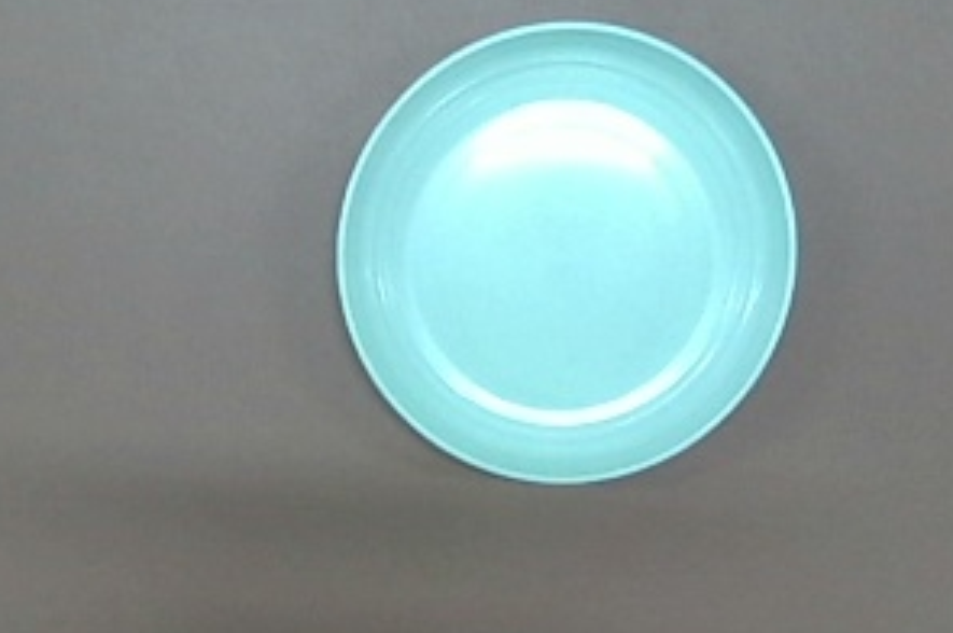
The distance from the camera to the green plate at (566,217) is 55.6 centimeters.
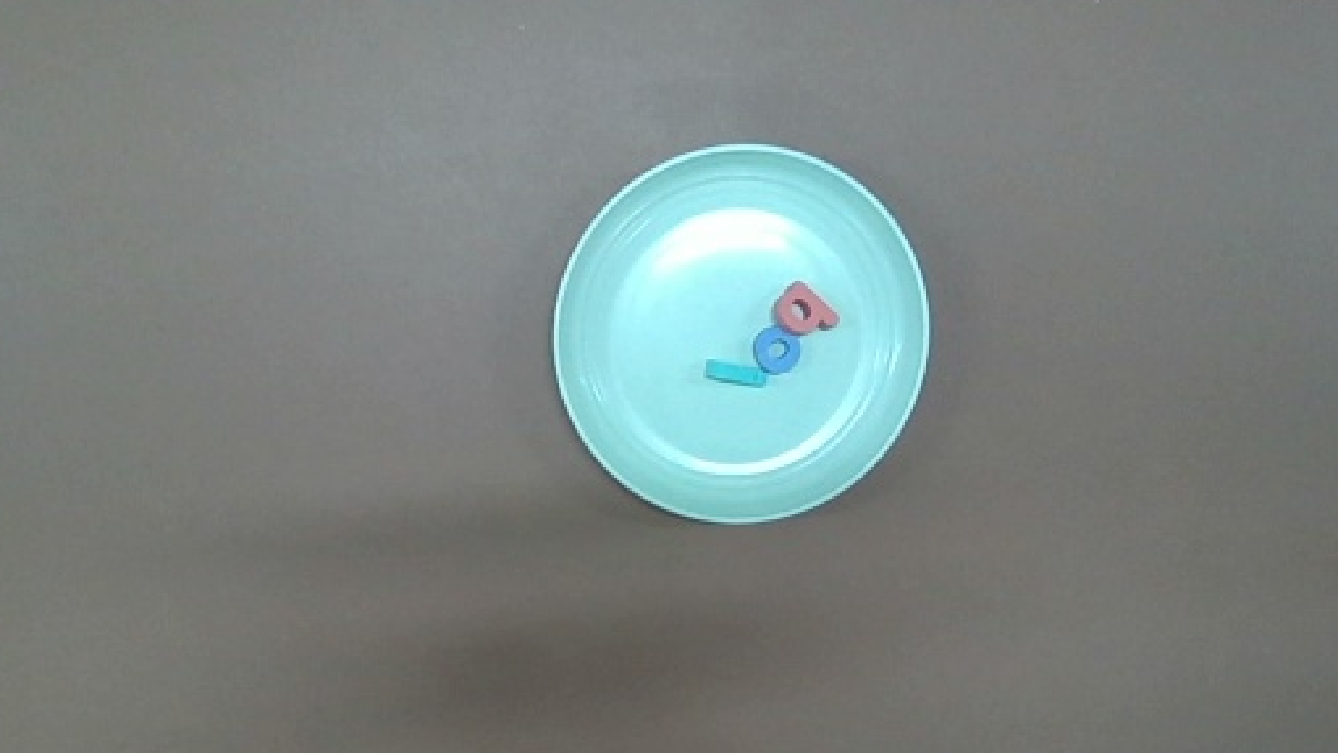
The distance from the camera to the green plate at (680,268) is 54.5 centimeters.
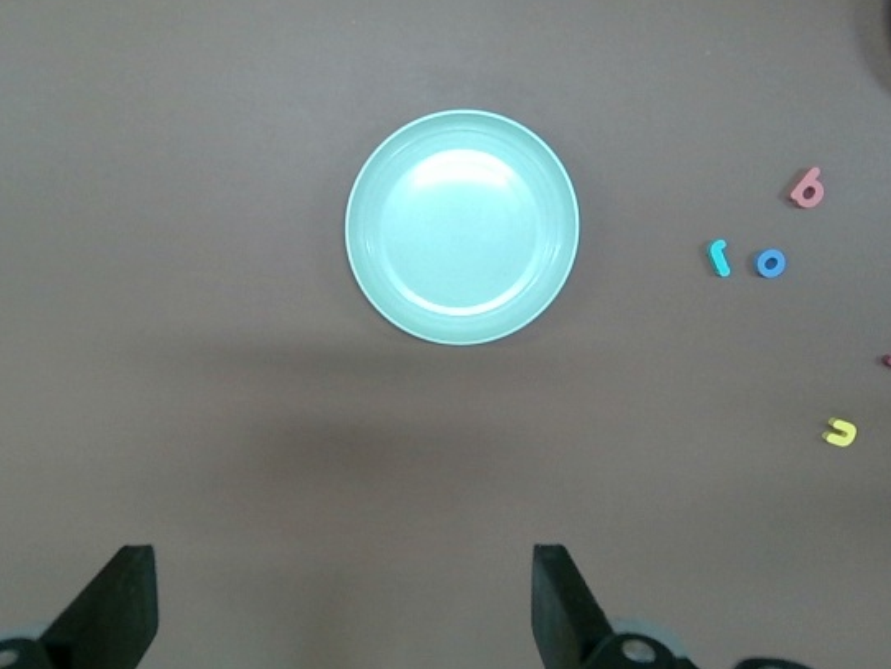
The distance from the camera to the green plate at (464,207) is 55.5 centimeters.
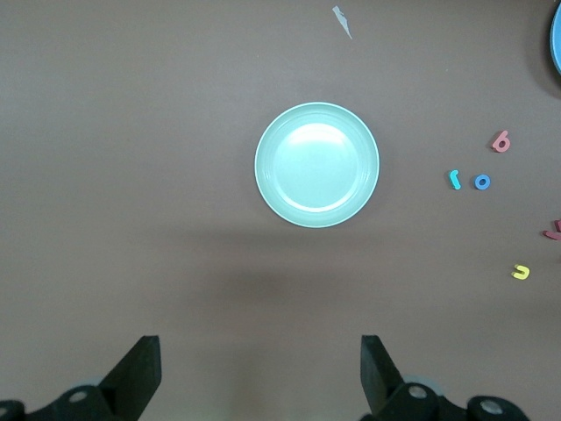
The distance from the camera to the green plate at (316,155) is 55.5 centimeters.
